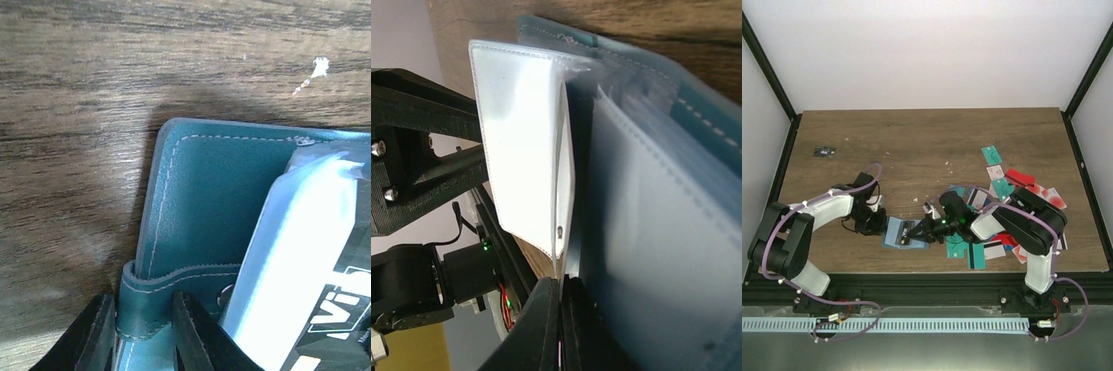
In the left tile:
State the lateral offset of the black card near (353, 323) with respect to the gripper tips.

7.5 cm to the right

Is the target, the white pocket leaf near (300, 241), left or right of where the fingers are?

right

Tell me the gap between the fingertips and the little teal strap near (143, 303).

1.0 cm

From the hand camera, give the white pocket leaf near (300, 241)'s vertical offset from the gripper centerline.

2.7 cm up

